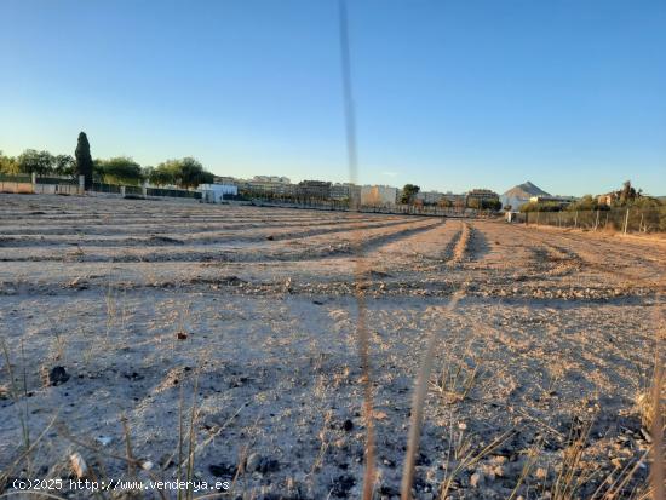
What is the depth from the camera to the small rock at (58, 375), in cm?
269.3
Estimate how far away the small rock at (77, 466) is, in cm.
184.2
